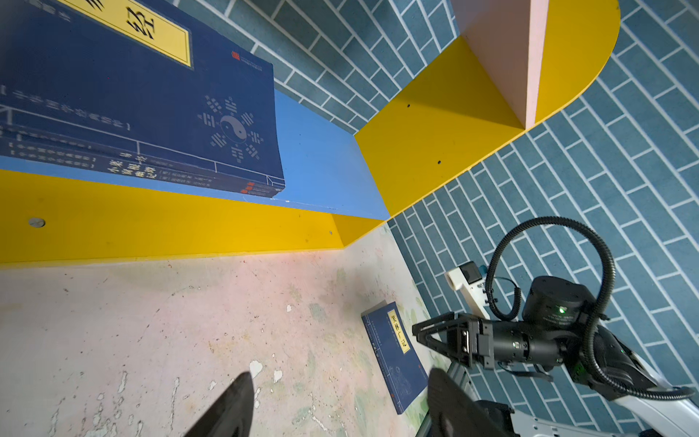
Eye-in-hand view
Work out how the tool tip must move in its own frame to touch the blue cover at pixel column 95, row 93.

Left by 5.7 in, up by 3.8 in, forward by 4.3 in.

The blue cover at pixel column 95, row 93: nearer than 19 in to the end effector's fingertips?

Yes.

